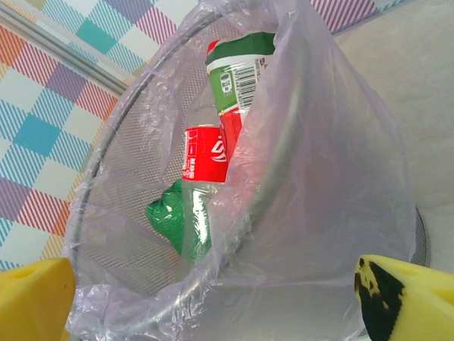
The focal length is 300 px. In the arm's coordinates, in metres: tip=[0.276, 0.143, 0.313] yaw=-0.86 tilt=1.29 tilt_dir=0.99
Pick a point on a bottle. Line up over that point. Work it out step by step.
Bottle: at (204, 161)
Spot straight below the gripper: (289, 301)
Gap right in the image ≈ -0.068 m
Gap up in the image ≈ 0.125 m
Image right, in the arm's axes = (cos(yaw), sin(yaw)) = (cos(-0.86), sin(-0.86)) = (0.652, -0.758)
Image up, in the arm's axes = (-sin(yaw), cos(yaw)) = (0.758, 0.652)
Move = gap right * image right + gap up * image up = -0.068 * (0.652, -0.758) + 0.125 * (0.758, 0.652) = (0.050, 0.133) m
Target = tip + move = (0.276, 0.143) + (0.050, 0.133) = (0.326, 0.276) m
Length of the move = sqrt(0.050^2 + 0.133^2) = 0.142 m
Lined up before the move (within 0.02 m)? 0.142 >= 0.02, so no
